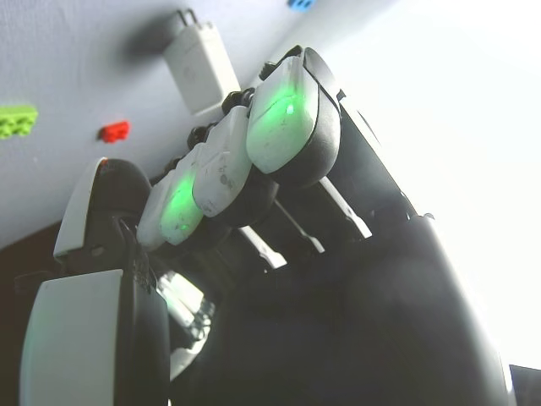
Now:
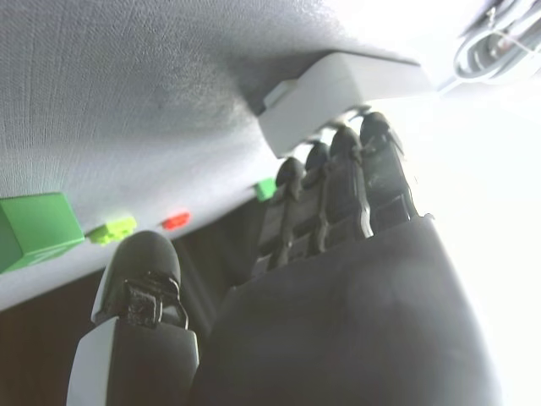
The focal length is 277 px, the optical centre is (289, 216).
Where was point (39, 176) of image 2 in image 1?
out of view
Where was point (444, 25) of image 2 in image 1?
out of view
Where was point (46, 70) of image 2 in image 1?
out of view
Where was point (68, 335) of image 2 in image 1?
[47, 280]
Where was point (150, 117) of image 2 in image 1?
out of view
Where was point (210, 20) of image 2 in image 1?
out of view
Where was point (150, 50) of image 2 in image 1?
out of view
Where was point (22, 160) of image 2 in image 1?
out of view
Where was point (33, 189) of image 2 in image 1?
out of view
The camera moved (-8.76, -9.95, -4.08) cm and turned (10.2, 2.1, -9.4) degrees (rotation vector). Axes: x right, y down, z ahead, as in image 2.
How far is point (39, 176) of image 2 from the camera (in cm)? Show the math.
In image 1: out of view, so can't triangulate
Depth ≈ 12.5 cm
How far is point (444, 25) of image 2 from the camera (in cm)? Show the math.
In image 1: out of view, so can't triangulate
Depth ≈ 18.3 cm
